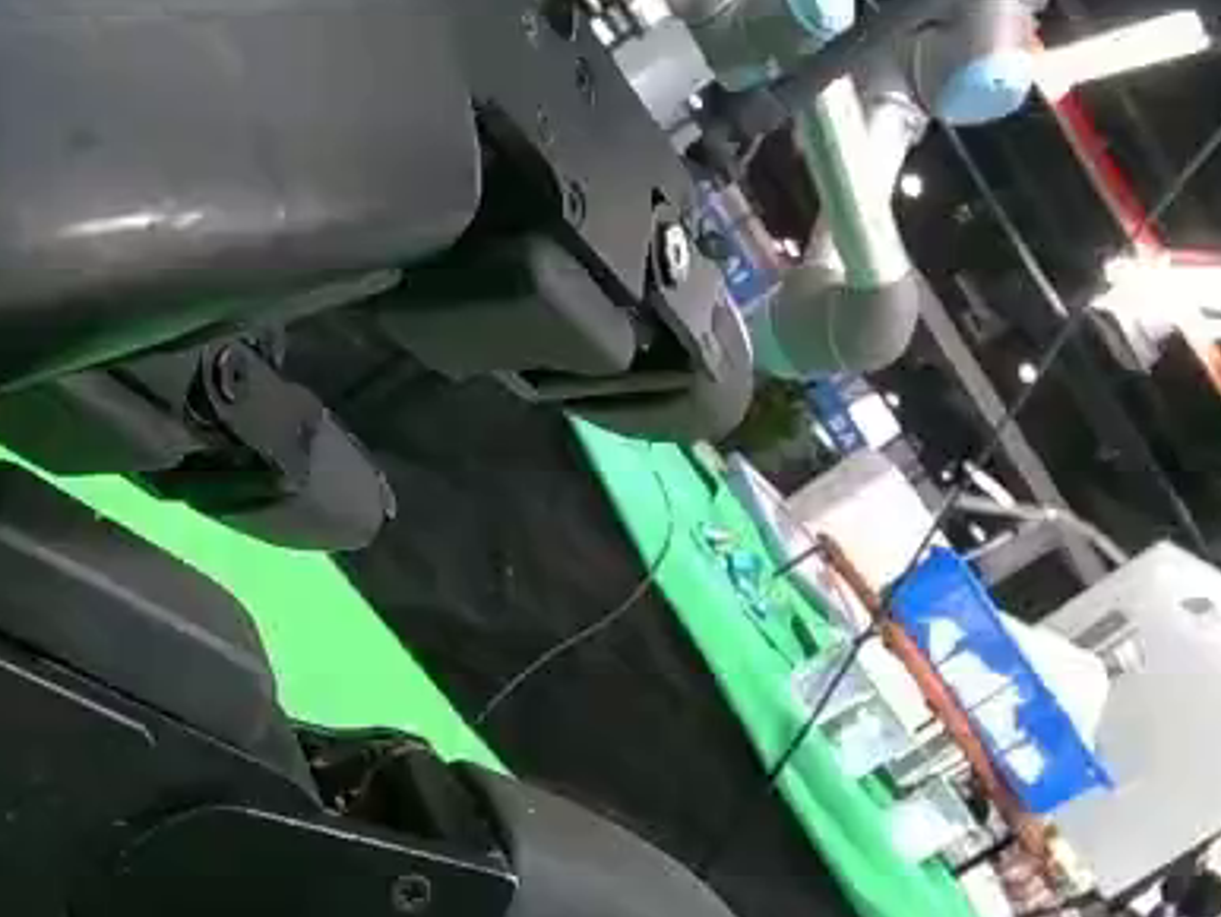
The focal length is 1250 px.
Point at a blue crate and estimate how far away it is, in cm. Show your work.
Position in the image: (947, 611)
Edges: (917, 568), (1070, 796)
Size in pixels = √((1070 - 917)² + (796 - 568)²) = 275 px
True size ≈ 22.4 cm
Distance from the camera = focal length × true size / size in pixels = 1250 × 22.4 / 275 = 101.8 cm
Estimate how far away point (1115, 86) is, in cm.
490.2
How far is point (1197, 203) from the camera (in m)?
5.022
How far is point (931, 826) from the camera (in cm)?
100.2
